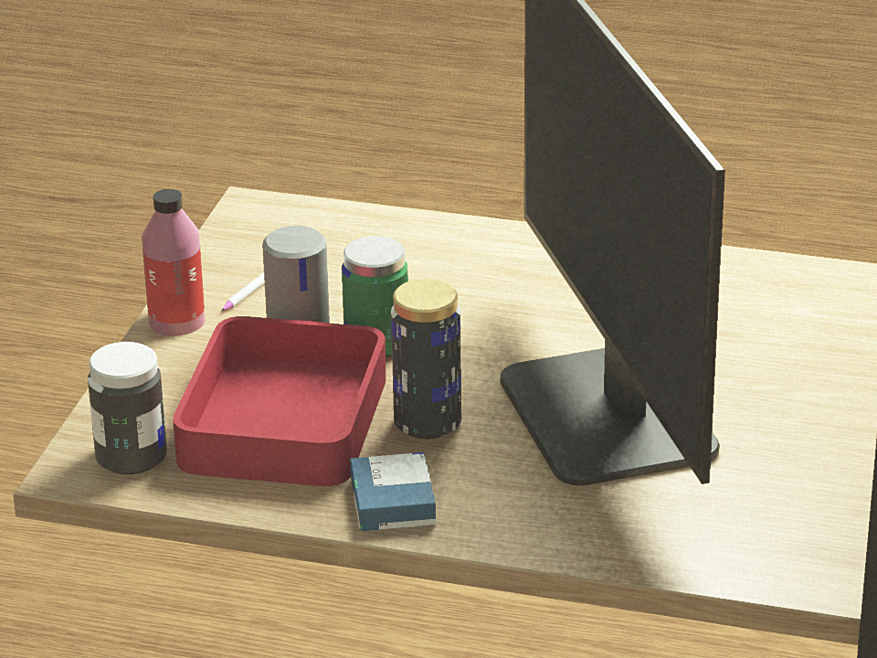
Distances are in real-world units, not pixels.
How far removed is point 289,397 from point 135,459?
19.6cm

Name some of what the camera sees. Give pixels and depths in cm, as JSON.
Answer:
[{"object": "can", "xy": [296, 274], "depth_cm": 270.4}, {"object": "bottle", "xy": [173, 268], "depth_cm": 275.1}]

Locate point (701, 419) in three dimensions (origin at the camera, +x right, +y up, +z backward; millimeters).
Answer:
(235, -81, -2364)

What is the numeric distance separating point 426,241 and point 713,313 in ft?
2.336

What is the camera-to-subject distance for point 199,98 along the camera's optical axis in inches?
190.51

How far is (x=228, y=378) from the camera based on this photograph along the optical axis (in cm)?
271.5

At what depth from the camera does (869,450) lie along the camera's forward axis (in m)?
2.594

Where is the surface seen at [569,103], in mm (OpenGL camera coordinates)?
(129, 221, -2592)

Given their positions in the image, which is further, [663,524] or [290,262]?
[290,262]

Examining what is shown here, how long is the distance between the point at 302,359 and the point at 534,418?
0.867ft

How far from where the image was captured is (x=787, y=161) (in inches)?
181.10

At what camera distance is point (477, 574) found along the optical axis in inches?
96.54

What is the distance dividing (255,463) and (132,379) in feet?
0.479

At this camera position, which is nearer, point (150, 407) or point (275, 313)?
point (150, 407)

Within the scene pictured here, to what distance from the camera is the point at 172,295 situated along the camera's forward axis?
2.768 metres

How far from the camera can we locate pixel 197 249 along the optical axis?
2763 millimetres

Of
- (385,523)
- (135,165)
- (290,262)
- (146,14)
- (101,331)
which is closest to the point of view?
(385,523)

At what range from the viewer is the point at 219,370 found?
8.908ft
